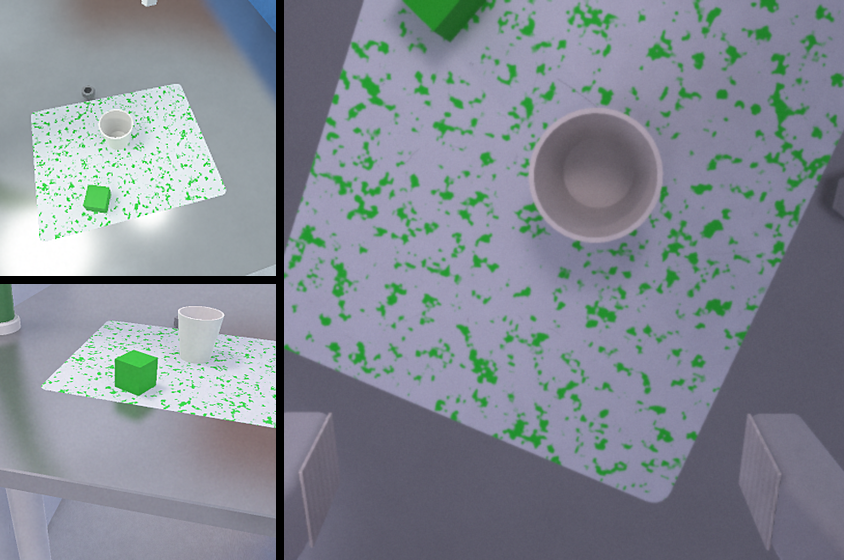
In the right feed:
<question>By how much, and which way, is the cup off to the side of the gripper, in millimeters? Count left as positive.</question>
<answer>-39</answer>
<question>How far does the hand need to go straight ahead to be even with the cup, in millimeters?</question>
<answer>359</answer>
